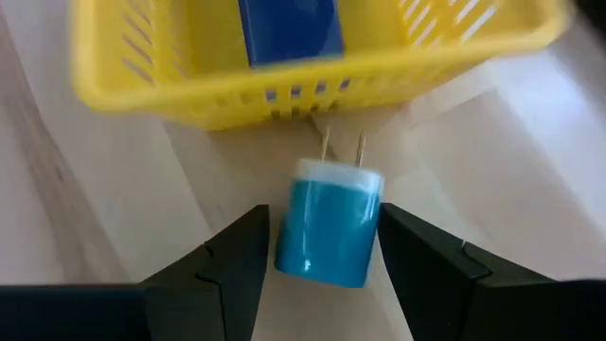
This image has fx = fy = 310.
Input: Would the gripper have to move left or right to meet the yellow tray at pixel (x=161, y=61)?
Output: left
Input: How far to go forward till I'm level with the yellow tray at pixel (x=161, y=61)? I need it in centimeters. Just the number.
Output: 1.3
